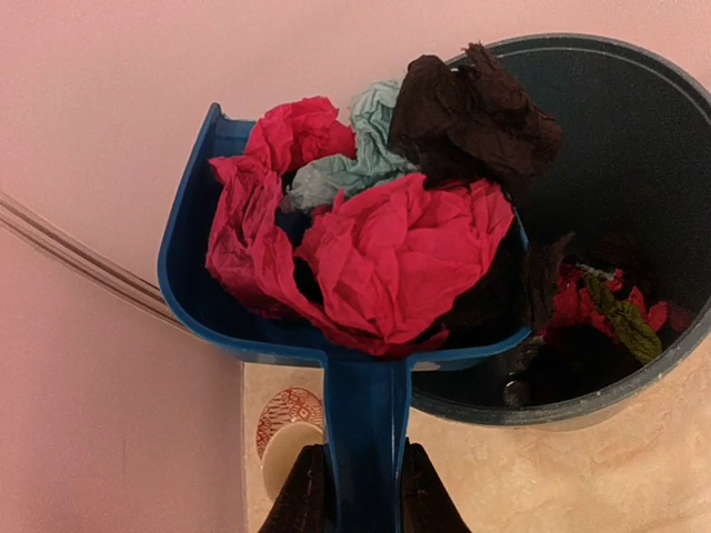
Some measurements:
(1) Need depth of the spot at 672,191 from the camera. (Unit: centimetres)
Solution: 20.2 centimetres.
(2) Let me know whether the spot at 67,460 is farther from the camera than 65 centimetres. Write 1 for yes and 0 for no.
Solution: 0
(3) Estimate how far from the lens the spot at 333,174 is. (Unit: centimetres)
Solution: 11.6 centimetres.
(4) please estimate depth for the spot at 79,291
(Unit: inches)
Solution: 18.6 inches.
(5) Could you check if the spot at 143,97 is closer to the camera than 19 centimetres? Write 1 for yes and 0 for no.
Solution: 0
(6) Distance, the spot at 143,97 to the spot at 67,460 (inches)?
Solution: 16.8 inches.
